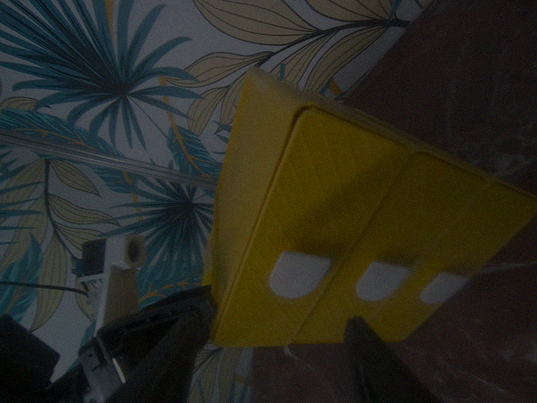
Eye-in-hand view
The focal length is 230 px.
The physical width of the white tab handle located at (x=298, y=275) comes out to three centimetres.
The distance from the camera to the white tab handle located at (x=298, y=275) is fifteen centimetres.
